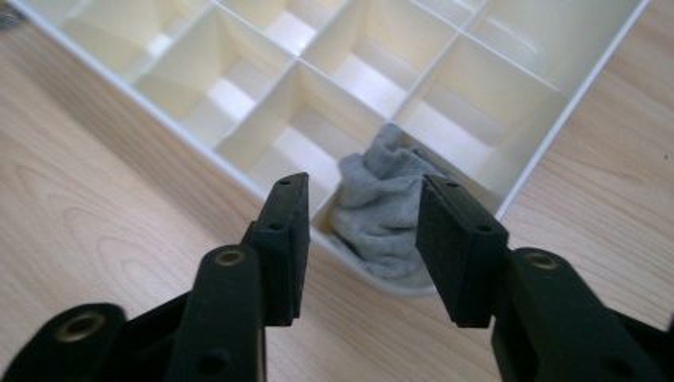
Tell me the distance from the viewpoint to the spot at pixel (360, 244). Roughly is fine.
Roughly 16 cm

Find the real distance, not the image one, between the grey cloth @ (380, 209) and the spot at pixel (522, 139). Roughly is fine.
Roughly 9 cm

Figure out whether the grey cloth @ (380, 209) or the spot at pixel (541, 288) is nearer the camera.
The spot at pixel (541, 288)

